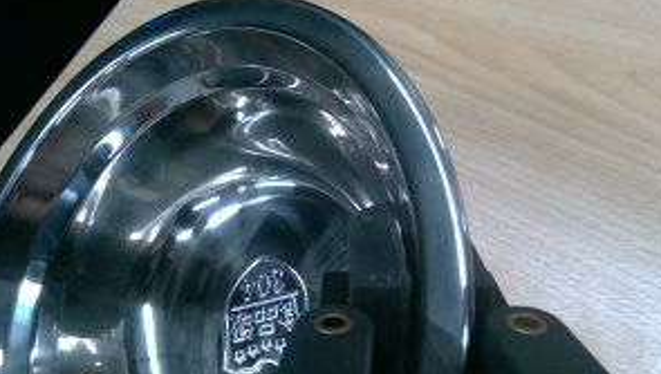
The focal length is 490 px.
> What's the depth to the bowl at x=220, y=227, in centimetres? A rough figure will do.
16 centimetres.
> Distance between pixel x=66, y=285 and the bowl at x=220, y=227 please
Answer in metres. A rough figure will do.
0.05 metres.
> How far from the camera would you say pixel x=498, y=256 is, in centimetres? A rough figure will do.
16 centimetres.
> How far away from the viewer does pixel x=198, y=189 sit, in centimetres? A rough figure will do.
16 centimetres.
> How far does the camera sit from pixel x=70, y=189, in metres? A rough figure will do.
0.15 metres.
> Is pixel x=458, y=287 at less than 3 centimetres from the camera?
No.
